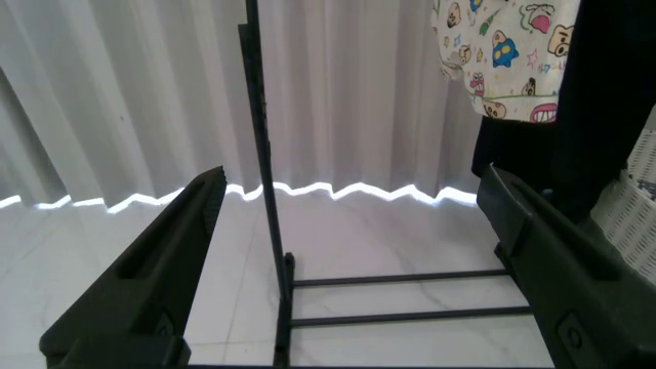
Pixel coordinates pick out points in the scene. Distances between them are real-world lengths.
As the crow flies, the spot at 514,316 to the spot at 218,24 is 47.4 inches.
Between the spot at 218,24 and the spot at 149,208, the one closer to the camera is the spot at 218,24.
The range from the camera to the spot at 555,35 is 19.3 inches.
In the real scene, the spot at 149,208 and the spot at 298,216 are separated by 22.4 inches, point to point.
